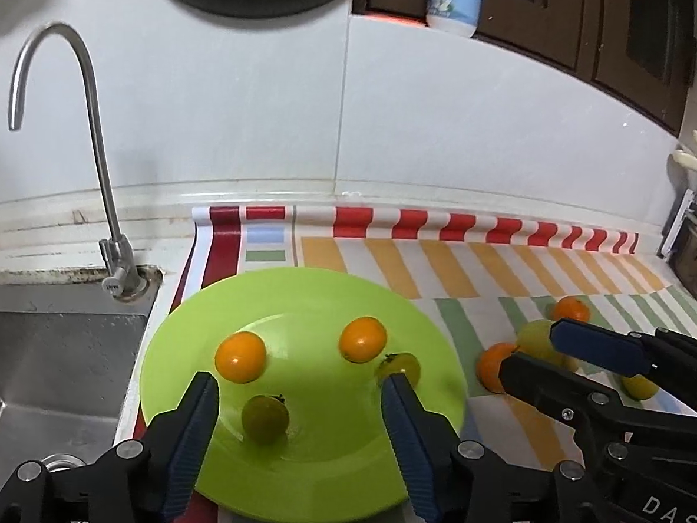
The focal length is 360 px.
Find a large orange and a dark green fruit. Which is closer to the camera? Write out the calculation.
Large orange: pixel (240, 354), depth ≈ 22.6 cm
Dark green fruit: pixel (266, 418), depth ≈ 19.3 cm
Comparison: 19.3 < 22.6
Closer: dark green fruit
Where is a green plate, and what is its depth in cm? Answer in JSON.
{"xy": [334, 471], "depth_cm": 18.8}
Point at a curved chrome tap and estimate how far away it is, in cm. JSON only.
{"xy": [122, 282], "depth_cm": 30.5}
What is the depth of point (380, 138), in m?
0.36
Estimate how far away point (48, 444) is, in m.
0.38
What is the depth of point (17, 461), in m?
0.35
